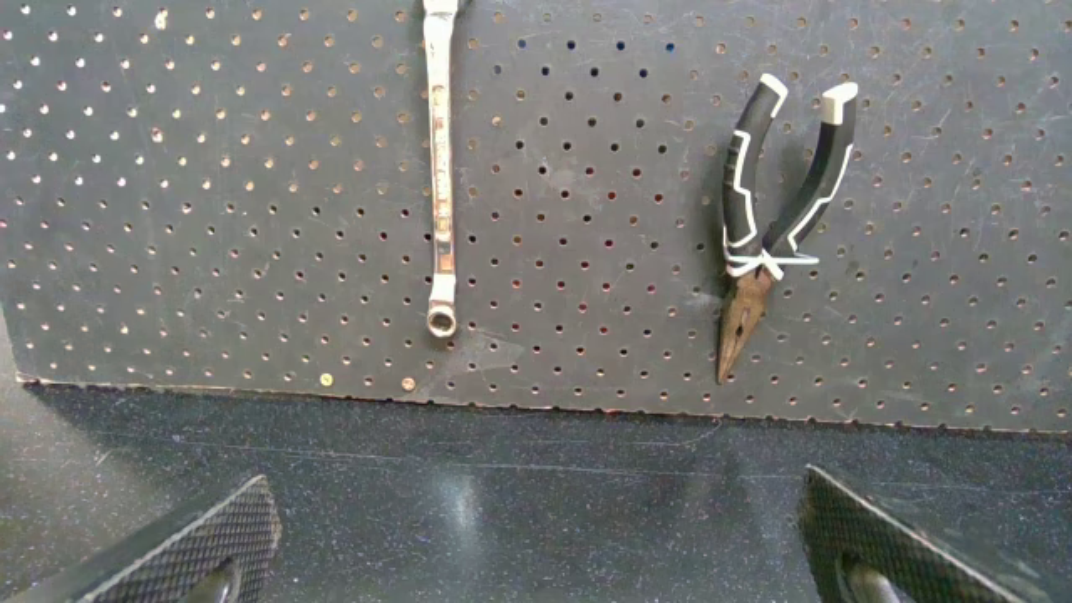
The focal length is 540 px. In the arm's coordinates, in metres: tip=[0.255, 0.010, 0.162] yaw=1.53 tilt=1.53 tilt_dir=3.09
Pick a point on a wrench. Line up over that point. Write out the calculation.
Wrench: pixel (439, 168)
Spot straight below the gripper: below the picture
Offset right in the picture ≈ -0.059 m
Offset up in the picture ≈ 0.223 m
Picture right, in the arm's axes = (cos(yaw), sin(yaw)) = (cos(1.53), sin(1.53)) = (0.041, 0.999)
Picture up, in the arm's axes = (-sin(yaw), cos(yaw)) = (-0.999, 0.041)
Move = offset right × picture right + offset up × picture up = -0.059 × (0.041, 0.999) + 0.223 × (-0.999, 0.041) = (-0.225, -0.050) m
Goal = tip + move = (0.255, 0.010) + (-0.225, -0.050) = (0.030, -0.040) m
Distance to move = √((-0.225)² + (-0.050)²) = 0.230 m
Already lined up (within 0.02 m)? 0.230 ≥ 0.02, so no
